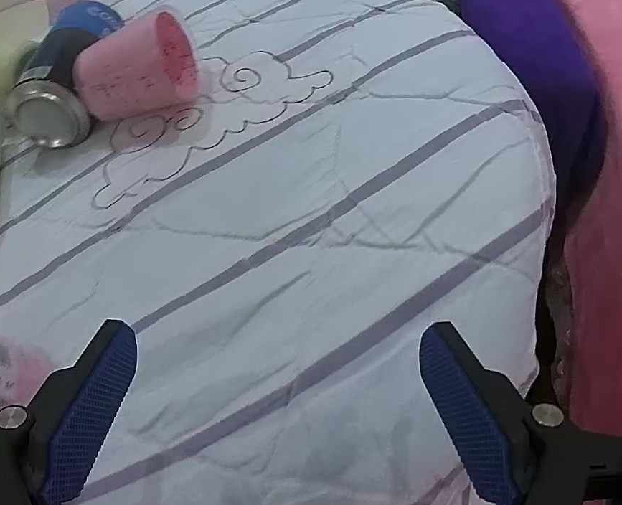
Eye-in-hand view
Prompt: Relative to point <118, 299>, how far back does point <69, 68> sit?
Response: Roughly 1.7 in.

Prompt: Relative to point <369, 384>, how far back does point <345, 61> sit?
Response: Roughly 4.0 in.

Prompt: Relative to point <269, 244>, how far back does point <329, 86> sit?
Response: Roughly 2.0 in.

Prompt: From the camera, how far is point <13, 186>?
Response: 10.2 in, roughly.

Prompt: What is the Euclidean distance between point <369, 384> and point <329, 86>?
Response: Around 6.7 in.

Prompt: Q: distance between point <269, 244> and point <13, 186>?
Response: Straight line: 8.1 in.

